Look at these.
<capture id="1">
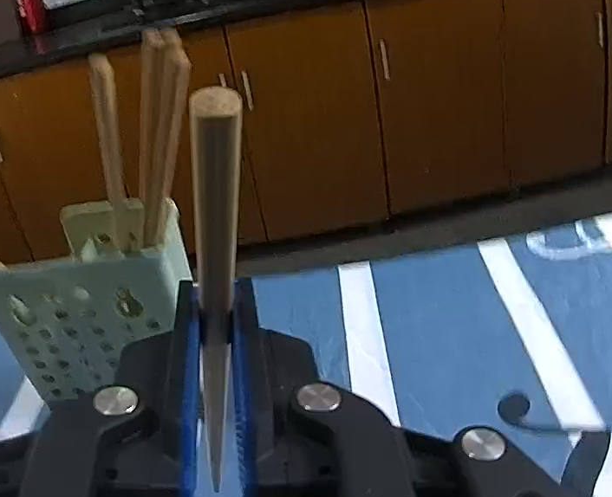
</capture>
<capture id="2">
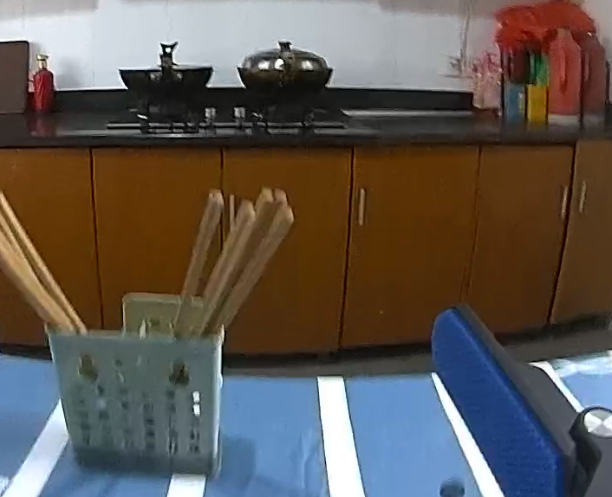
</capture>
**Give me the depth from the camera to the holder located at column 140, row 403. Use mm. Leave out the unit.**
392

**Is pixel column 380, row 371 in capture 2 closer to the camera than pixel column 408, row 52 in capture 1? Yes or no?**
No.

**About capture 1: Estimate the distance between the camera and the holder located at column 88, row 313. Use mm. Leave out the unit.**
296

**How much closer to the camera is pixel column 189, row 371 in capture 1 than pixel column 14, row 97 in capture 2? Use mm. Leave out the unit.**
1681

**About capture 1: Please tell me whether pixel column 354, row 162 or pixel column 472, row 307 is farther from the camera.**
pixel column 354, row 162

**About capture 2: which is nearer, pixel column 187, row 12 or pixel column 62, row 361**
pixel column 62, row 361

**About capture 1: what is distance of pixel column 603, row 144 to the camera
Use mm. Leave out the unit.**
1600

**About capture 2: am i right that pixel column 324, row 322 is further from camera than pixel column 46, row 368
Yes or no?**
Yes.

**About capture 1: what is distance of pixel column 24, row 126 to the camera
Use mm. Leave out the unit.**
1338

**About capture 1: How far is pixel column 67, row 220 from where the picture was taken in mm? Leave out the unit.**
328

